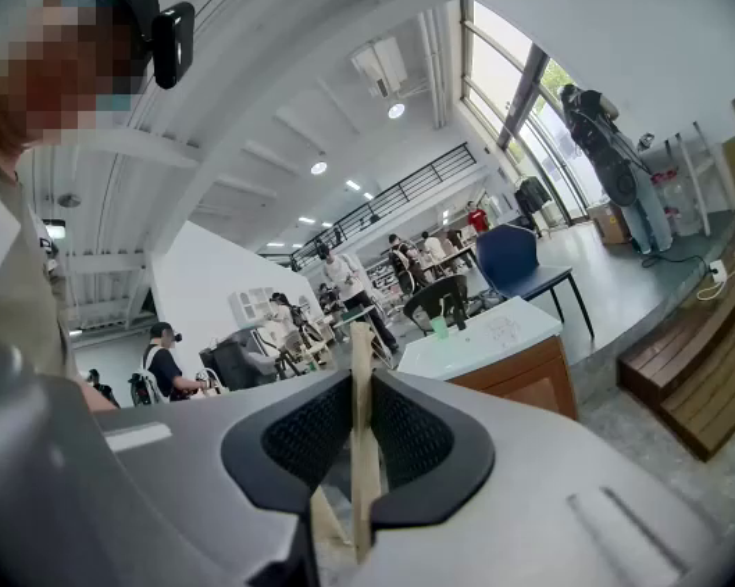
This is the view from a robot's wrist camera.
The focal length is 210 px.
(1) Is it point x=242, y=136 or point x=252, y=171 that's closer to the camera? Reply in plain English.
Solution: Point x=242, y=136 and point x=252, y=171 differ in depth, and the closer of them is point x=242, y=136.
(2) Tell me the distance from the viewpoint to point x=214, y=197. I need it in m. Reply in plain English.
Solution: From the lens, point x=214, y=197 is about 5.14 metres away.
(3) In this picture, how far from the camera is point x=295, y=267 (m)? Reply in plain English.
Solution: Looking through the camera, point x=295, y=267 is about 7.11 metres away.
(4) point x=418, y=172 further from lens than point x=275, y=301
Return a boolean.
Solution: True
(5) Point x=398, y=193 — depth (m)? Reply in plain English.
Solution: Looking through the camera, point x=398, y=193 is about 6.35 metres away.
